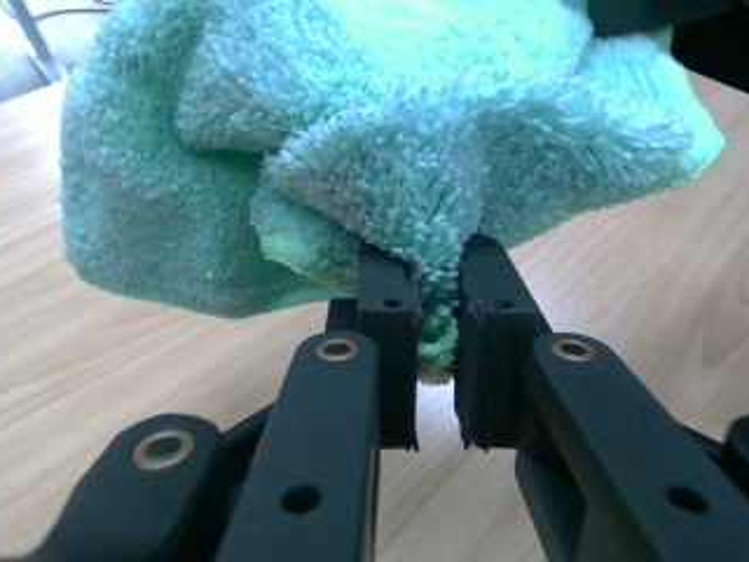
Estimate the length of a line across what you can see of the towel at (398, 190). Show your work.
Real size ≈ 12.7 cm
Edges: (62, 190), (656, 190)
Size in pixels = 656 − 62 = 594 px
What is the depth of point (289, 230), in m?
0.105
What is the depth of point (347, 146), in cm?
9.2
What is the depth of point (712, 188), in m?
0.356
